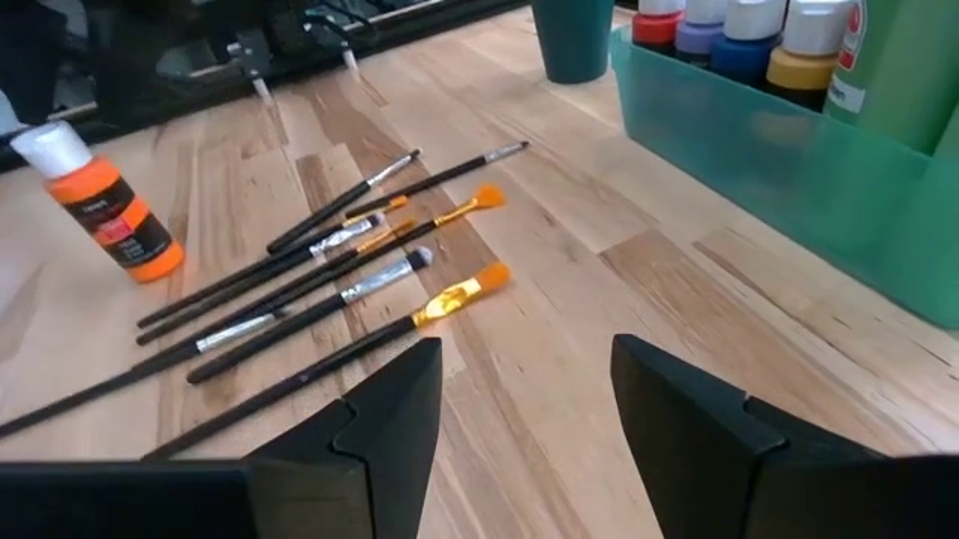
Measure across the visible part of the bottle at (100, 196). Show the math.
Real span ≈ 3.6 cm
Endpoints: (77, 219), (121, 177)
Span in pixels = sqrt((121 - 77)^2 + (219 - 177)^2) = 61 px
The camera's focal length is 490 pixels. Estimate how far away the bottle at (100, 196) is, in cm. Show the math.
Depth = focal length * real span / span in pixels = 490 * 3.6 / 61 = 28.9 cm
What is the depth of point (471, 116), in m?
0.415
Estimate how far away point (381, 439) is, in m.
0.063
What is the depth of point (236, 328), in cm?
25.4
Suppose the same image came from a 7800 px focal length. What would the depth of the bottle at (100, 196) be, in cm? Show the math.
Depth = focal length * real span / span in pixels = 7800 * 3.6 / 61 = 460.3 cm
